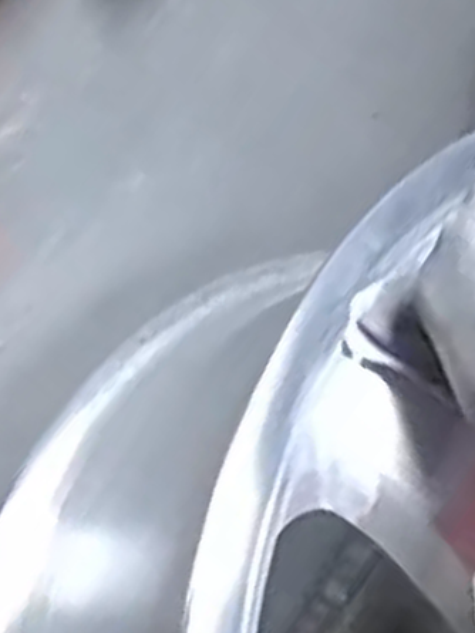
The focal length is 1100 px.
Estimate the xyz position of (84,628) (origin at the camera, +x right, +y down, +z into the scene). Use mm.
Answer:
(-72, 145, 541)

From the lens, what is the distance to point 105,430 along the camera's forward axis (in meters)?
0.570

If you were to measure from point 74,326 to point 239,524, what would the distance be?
30.0 centimetres

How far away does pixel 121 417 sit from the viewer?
57.5 centimetres

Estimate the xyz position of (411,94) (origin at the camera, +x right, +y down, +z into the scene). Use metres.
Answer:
(0.136, -0.173, 0.850)

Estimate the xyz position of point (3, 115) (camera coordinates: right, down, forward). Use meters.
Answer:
(-0.105, -0.089, 0.485)

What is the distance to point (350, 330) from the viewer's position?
1.228ft

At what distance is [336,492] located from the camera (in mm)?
379

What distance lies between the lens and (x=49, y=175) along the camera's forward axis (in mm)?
539

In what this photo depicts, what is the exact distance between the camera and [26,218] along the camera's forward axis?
1.772 ft

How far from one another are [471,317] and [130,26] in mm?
278

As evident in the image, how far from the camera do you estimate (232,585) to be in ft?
1.112

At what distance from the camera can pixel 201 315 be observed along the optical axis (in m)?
0.592

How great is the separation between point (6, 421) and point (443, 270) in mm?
350

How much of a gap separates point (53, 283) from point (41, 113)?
11.4 cm

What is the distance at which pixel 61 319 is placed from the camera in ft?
2.005
